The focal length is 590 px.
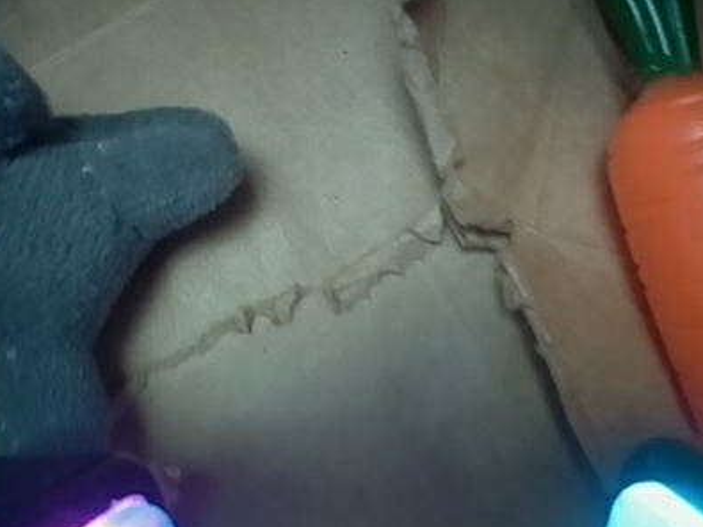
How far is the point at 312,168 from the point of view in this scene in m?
0.110

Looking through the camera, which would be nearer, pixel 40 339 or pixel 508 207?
pixel 40 339

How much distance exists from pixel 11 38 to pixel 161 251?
0.048 meters

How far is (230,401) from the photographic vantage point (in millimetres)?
104

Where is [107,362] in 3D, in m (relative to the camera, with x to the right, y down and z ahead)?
(-0.043, 0.017, 0.103)

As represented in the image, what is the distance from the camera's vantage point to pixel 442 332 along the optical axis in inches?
4.28

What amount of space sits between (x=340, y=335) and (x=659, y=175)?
0.204 feet

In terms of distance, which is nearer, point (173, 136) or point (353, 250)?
point (173, 136)

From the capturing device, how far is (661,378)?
4.22 inches

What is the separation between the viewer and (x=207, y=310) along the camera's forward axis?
105 mm

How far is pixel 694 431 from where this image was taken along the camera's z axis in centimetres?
10.5

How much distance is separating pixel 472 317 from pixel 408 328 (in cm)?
1.2

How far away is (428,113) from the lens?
0.105 meters

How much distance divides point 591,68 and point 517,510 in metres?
0.088

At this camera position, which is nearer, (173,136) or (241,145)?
(173,136)

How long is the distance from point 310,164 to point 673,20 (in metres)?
0.070

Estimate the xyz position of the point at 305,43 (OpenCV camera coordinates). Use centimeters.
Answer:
(-0.9, -4.2, 11.3)

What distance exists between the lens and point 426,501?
10.5 cm

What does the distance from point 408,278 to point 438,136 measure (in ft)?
0.087

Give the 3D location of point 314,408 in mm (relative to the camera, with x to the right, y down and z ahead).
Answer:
(-7, 26, 105)

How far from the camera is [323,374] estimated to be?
0.106 m
